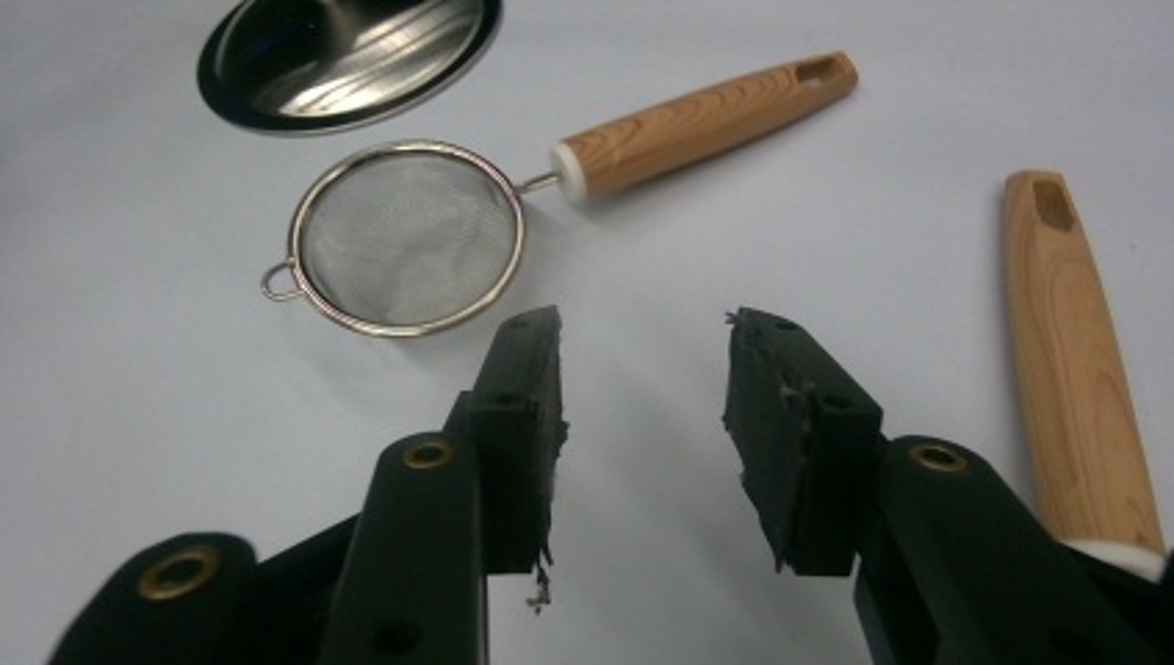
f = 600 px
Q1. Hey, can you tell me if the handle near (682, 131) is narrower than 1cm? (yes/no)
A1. no

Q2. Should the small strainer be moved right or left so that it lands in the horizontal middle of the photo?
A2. right

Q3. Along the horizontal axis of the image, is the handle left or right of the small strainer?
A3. right

